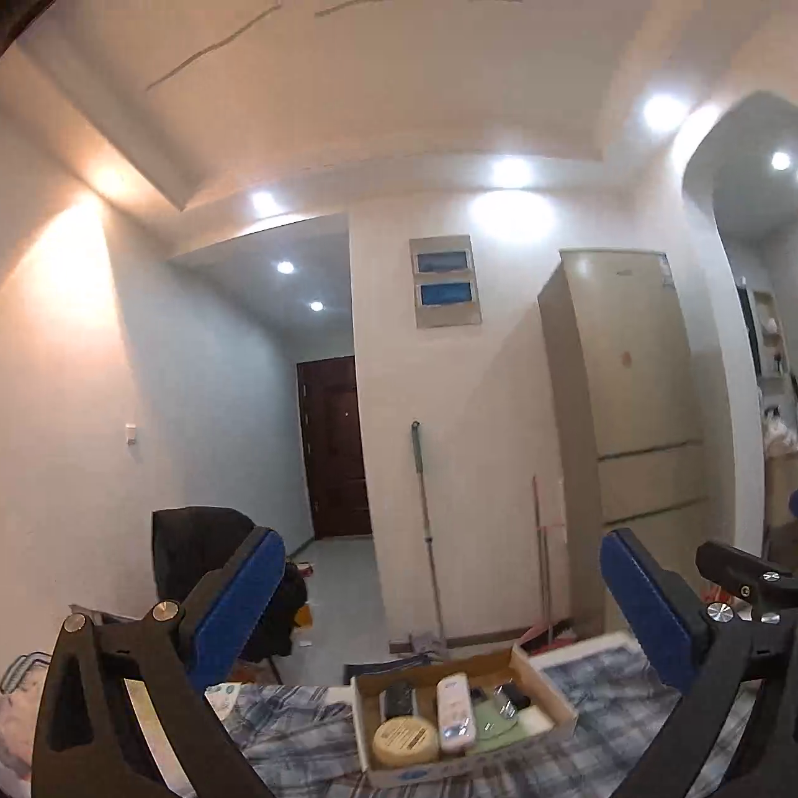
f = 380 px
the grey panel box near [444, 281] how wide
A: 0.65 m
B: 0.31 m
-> B
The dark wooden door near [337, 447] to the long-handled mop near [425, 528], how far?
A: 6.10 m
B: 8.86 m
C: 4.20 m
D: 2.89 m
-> D
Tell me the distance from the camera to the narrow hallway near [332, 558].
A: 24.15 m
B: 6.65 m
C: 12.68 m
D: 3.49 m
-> D
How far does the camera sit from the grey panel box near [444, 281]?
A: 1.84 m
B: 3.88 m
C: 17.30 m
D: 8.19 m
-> A
